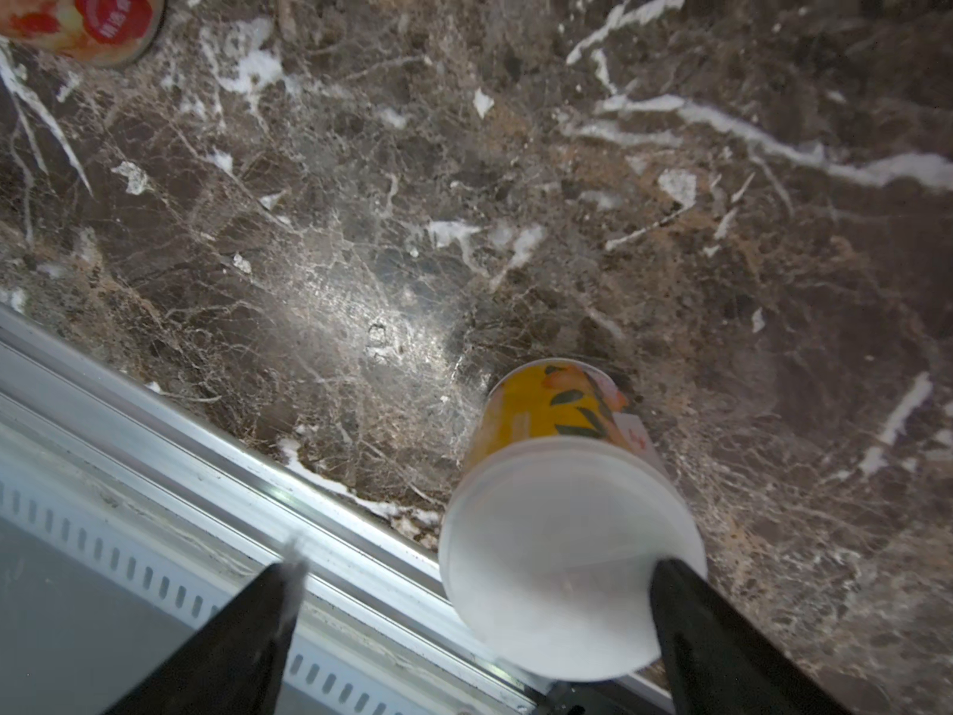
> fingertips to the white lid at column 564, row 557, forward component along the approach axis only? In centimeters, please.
0.6 cm
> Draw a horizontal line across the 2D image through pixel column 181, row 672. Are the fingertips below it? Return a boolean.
false
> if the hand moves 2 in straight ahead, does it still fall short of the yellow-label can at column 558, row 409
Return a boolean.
false
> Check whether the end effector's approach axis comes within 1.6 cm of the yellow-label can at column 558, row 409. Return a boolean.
false
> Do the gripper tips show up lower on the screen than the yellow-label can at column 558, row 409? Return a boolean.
true
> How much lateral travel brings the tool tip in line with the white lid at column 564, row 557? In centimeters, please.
2.3 cm to the right
